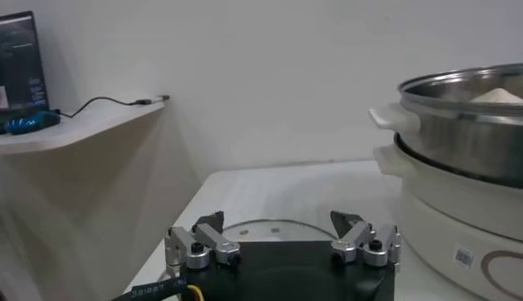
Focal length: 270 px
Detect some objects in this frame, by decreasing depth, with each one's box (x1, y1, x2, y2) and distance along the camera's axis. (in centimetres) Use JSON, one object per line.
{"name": "black USB cable", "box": [53, 95, 170, 119], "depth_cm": 70.2}
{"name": "clear glass lid", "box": [223, 219, 336, 242], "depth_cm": 44.7}
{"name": "white electric steamer pot", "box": [369, 65, 523, 301], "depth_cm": 25.9}

